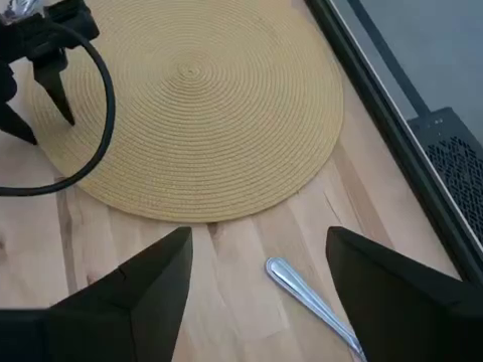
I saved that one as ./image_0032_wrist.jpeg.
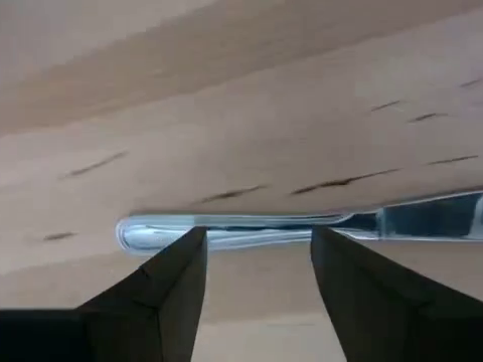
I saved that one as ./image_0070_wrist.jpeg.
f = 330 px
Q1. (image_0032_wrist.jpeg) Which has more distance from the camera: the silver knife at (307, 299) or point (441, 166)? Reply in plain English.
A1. It would be point (441, 166).

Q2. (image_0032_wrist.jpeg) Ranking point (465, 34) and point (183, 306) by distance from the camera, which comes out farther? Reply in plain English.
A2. Point (465, 34) lies farther out.

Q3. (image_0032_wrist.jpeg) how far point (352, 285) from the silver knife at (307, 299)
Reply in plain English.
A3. ~8.8 inches

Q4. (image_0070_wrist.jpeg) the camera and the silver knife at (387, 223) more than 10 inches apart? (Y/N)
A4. N.

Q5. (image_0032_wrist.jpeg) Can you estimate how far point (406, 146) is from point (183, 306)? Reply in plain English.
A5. Approximately 14.1 inches.

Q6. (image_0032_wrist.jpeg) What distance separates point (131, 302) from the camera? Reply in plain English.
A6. Around 2.3 inches.

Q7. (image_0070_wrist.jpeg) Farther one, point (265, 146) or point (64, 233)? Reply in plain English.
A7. Point (64, 233).

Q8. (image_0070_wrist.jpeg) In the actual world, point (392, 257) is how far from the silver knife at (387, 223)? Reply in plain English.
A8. approx 0.6 inches

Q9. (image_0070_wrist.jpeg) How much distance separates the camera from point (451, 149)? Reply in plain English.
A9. Approximately 4.8 inches.

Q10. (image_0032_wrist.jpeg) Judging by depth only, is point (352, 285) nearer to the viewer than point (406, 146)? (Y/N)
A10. Y.

